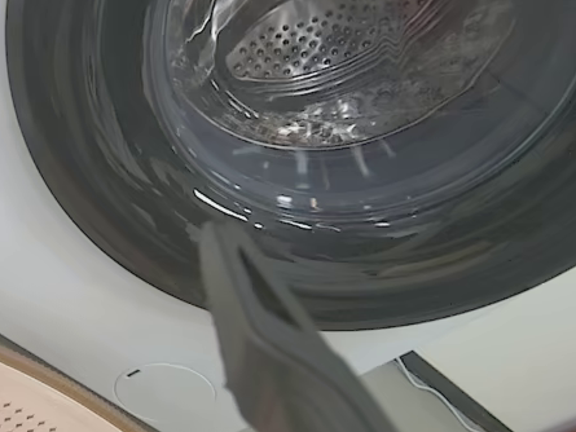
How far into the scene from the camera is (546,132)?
54.9 centimetres

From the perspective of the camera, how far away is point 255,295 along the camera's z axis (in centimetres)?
9.4

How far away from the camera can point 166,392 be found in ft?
2.41

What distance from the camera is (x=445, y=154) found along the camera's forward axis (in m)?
0.59

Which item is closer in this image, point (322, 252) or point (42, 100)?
point (42, 100)

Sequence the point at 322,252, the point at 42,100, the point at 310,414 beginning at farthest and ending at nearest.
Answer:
1. the point at 322,252
2. the point at 42,100
3. the point at 310,414

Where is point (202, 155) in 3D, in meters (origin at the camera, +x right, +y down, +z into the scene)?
(-0.070, -0.050, 0.546)

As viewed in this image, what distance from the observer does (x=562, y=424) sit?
75.78 inches

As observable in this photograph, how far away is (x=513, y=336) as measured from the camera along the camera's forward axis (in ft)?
5.45

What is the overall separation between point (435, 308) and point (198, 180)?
0.782ft

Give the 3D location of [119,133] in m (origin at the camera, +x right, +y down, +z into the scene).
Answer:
(-0.128, -0.064, 0.492)

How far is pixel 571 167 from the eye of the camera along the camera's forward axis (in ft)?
1.82

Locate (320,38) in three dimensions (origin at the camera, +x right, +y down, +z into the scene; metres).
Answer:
(0.024, -0.142, 0.542)

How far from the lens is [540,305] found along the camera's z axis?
1584mm

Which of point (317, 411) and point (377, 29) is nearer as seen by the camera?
point (317, 411)

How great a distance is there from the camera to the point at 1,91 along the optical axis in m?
0.47

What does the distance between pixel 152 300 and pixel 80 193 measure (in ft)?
0.56

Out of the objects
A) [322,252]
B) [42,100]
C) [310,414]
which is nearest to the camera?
[310,414]

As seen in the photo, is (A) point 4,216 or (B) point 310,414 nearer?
(B) point 310,414

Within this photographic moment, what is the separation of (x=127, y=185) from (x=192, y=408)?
34.7cm

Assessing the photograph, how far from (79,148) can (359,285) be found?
0.898 ft

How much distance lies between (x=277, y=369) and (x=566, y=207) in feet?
1.74

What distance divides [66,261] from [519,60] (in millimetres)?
408
